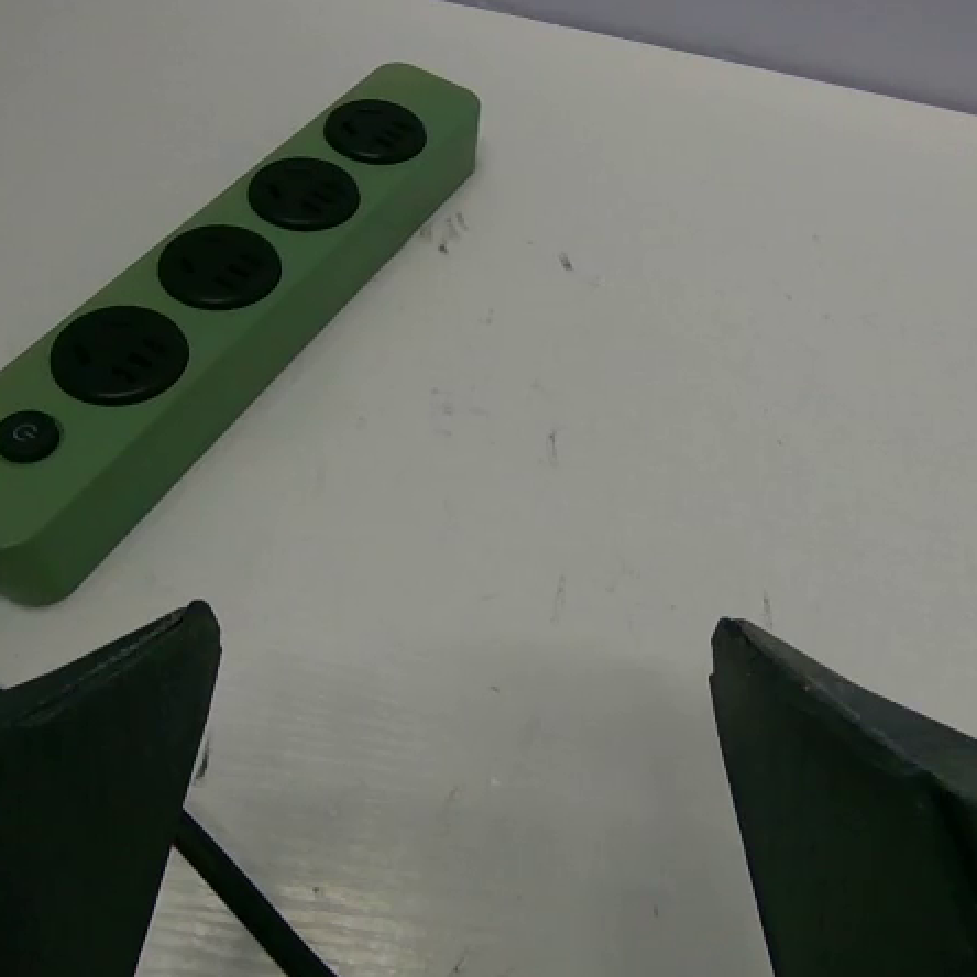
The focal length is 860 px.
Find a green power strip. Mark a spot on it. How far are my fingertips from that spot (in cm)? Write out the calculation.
Where the fingertips would meet: at (462, 634), depth ≈ 14.9 cm
Green power strip: at (47, 465), depth ≈ 22.2 cm
Forward = object depth - fingertip depth = 22.2 - 14.9 = 7.3 cm
Right of the fingertips ≈ -11.1 cm
Down from the fingertips ≈ -3.5 cm
Total distance = √(forward² + right² + down²) = √(7.3² + (-11.1)² + (-3.5)²) = 13.7 cm
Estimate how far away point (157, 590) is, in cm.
23.9
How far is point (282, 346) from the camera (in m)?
0.279
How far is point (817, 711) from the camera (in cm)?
10.1
